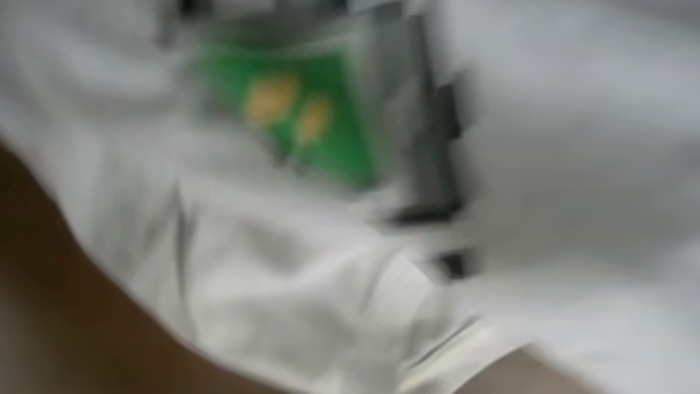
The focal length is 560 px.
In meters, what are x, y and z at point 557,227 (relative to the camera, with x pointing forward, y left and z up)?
(0.234, -0.086, -0.013)

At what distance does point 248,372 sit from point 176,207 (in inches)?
3.28

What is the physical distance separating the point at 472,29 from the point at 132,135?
14.5 cm

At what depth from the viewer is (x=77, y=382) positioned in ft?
0.841

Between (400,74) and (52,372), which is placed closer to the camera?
(400,74)

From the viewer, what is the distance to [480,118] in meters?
0.227

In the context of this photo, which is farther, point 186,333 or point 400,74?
point 186,333

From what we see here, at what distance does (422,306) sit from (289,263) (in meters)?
0.061

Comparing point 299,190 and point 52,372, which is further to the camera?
point 52,372

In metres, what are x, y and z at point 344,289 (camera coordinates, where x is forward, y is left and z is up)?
(0.242, 0.003, -0.041)

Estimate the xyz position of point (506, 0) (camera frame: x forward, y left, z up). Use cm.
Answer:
(21.9, -5.9, 7.4)

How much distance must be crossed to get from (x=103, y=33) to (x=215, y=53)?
0.048 meters

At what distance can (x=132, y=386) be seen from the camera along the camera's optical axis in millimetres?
255

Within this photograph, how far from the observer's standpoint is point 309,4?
0.222 m

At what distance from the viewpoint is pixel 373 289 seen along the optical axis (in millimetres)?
241

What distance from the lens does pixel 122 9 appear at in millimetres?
226

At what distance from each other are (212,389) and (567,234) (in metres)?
0.174

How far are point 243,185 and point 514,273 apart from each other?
0.122 meters

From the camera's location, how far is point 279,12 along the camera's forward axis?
0.731ft

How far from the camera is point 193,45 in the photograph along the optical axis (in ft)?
0.744

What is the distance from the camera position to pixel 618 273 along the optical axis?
0.235 meters
